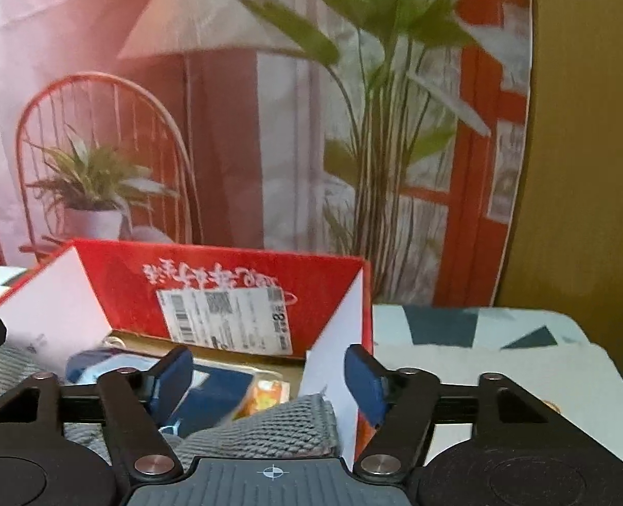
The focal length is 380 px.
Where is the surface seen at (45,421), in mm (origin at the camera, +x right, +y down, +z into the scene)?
(-52, 34, 57)

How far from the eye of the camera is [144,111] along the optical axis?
0.534m

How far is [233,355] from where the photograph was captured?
380mm

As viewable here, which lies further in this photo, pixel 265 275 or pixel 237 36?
pixel 237 36

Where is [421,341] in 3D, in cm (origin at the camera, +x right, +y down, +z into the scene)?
(13.0, 10.1, 42.9)

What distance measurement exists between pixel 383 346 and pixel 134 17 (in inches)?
22.92

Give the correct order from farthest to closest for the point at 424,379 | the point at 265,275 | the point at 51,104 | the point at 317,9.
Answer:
the point at 51,104
the point at 317,9
the point at 265,275
the point at 424,379

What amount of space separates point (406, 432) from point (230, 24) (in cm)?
54.6

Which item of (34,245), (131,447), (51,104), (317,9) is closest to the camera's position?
(131,447)

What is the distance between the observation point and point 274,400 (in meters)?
0.302

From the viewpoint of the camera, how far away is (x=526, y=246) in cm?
53.6

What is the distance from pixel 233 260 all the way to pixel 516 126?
433 millimetres

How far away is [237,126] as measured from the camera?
1.758ft

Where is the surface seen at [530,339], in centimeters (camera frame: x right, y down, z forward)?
(28.2, 10.7, 42.5)

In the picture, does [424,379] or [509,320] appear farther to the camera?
[509,320]

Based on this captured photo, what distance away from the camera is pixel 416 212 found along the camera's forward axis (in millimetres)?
553

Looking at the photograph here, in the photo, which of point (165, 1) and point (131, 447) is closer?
point (131, 447)

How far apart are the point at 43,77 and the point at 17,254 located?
1.398 ft

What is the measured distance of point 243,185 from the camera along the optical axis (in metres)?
0.582

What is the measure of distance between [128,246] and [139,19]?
37.8 cm

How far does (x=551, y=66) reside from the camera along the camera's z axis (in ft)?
1.355

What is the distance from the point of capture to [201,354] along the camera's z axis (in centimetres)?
38.6

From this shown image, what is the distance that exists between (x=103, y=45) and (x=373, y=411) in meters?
0.641
